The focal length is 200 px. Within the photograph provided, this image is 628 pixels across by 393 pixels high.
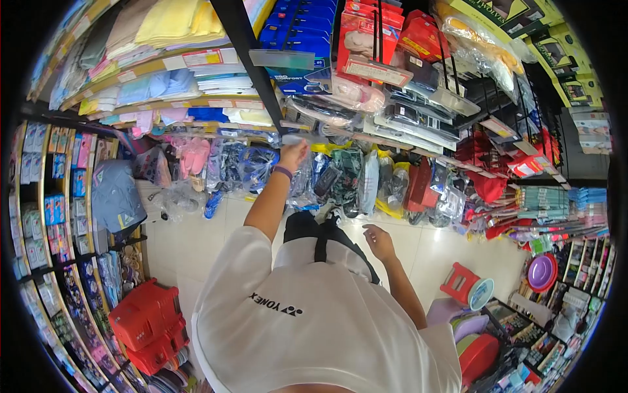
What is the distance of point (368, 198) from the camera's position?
1.063m

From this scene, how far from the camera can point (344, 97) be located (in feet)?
1.602

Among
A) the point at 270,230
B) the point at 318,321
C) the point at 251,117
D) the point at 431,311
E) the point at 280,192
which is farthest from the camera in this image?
the point at 431,311

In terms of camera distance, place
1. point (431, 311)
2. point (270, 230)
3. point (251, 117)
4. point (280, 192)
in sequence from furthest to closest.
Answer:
point (431, 311)
point (251, 117)
point (280, 192)
point (270, 230)

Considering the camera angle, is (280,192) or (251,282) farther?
(280,192)

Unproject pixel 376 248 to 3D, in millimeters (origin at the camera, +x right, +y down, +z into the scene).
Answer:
(178, 145, 556)

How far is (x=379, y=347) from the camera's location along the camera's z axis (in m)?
0.188

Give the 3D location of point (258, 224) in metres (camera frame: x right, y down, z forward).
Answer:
(-0.127, 0.057, 0.435)

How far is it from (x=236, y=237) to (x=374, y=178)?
32.83 inches

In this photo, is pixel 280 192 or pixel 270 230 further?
pixel 280 192

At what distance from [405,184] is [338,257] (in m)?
0.728

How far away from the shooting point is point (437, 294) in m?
1.576

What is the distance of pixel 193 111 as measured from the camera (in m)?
0.643

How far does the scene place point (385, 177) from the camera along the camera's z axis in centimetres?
107.6

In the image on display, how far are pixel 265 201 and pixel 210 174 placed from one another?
3.279ft

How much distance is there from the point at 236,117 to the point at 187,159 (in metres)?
0.802

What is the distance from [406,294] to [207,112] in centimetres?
86.7

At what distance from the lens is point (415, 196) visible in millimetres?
1016

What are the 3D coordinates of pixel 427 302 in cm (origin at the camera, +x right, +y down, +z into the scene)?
(118.7, 108.2, 166.6)

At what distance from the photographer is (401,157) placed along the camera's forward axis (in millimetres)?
1122

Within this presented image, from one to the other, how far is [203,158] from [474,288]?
2325 mm

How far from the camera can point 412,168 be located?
40.83 inches

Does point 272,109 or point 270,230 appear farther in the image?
point 272,109
